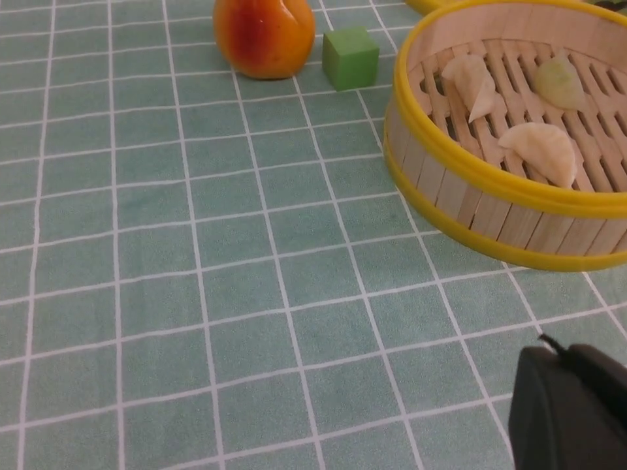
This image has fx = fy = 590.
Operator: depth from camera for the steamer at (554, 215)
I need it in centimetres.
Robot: From the lens, the steamer at (554, 215) is about 33.5 centimetres away.
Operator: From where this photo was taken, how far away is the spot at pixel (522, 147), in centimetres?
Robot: The depth of the spot at pixel (522, 147) is 38.8 centimetres.
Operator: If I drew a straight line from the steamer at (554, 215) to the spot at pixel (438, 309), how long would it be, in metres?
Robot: The vector from the steamer at (554, 215) to the spot at pixel (438, 309) has a length of 0.085 metres.
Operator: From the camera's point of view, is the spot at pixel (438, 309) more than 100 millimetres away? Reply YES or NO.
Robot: YES
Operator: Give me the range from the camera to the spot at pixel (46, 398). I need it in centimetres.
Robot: Seen from the camera, the spot at pixel (46, 398) lies at a depth of 30.9 centimetres.
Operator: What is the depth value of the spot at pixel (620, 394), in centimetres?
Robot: The estimated depth of the spot at pixel (620, 394) from the camera is 9.2 centimetres.
